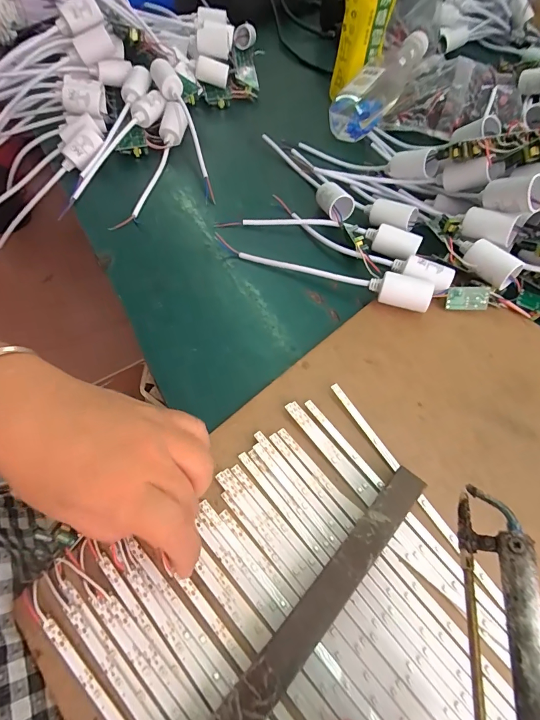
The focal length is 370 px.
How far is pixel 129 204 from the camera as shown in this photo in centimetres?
40.6

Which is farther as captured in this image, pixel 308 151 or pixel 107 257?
pixel 308 151

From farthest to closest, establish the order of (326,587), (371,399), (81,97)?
1. (81,97)
2. (371,399)
3. (326,587)

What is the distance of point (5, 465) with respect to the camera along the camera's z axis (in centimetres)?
18.0

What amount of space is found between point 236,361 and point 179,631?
0.182 metres

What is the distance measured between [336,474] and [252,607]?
0.311 ft

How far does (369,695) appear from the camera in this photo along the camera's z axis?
0.199 metres

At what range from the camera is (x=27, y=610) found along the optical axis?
218 millimetres

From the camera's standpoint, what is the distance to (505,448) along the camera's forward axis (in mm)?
277

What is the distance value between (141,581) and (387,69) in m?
0.624

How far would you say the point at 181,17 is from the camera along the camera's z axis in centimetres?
56.3

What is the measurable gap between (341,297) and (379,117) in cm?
30.8

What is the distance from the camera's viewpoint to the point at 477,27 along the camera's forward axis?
2.072 ft

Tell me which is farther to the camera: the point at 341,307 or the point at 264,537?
the point at 341,307

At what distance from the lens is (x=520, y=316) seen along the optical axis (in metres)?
0.336

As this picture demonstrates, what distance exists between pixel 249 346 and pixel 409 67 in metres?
0.469

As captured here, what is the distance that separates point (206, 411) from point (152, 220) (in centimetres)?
23.6

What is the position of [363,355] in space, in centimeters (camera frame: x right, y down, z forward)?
(7.8, -0.4, 31.1)

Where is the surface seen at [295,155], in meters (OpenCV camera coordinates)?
(0.030, -0.246, 0.448)

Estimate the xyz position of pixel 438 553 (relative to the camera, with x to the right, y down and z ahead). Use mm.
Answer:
(106, 122, 235)

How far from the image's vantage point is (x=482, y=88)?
18.22 inches

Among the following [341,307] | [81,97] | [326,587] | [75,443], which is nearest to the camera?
[75,443]

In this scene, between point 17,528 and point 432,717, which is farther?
point 17,528
